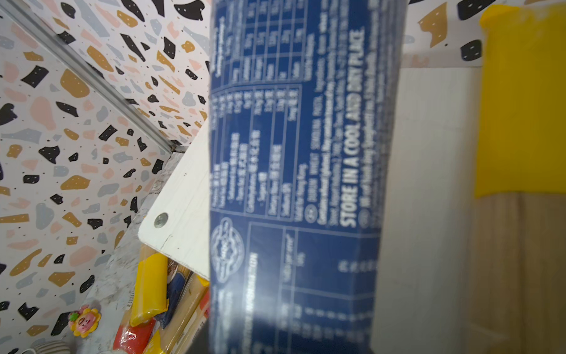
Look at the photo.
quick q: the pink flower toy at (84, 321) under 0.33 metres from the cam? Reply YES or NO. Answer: NO
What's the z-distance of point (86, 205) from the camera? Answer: ~0.606 metres
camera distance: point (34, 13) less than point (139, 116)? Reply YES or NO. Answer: YES
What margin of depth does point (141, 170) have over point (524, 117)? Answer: ~0.632 metres
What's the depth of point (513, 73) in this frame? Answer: ~0.123 metres
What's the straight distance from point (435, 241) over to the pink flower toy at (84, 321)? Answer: ~0.763 metres
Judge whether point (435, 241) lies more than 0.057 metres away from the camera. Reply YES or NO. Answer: YES
